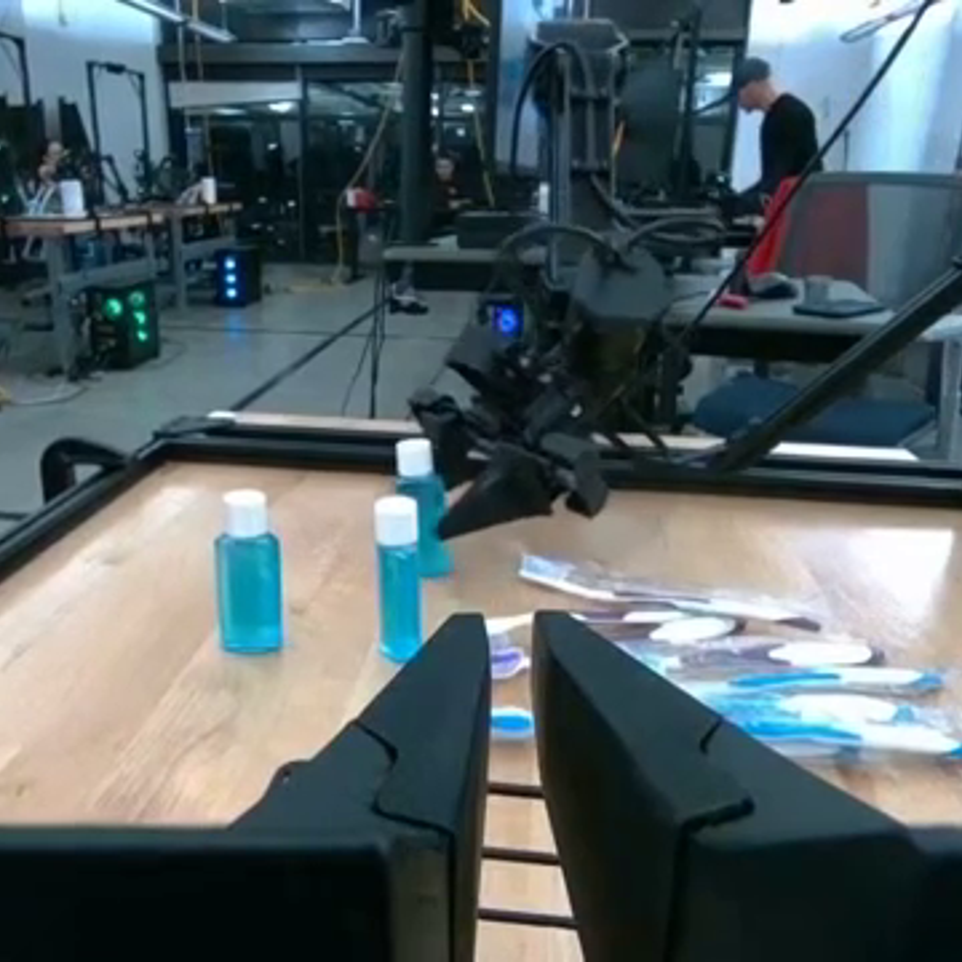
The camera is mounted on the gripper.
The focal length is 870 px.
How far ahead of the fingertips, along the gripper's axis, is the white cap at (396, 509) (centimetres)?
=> About 32.4 cm.
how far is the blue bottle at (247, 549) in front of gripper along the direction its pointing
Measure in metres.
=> About 0.328 m.
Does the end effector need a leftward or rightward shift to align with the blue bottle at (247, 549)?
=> Left.
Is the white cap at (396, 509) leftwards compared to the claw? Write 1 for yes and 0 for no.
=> 1
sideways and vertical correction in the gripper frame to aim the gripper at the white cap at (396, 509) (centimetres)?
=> Left by 2.5 cm; down by 10.8 cm.
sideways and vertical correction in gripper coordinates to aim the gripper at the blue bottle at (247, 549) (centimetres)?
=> Left by 10.6 cm; down by 13.3 cm.
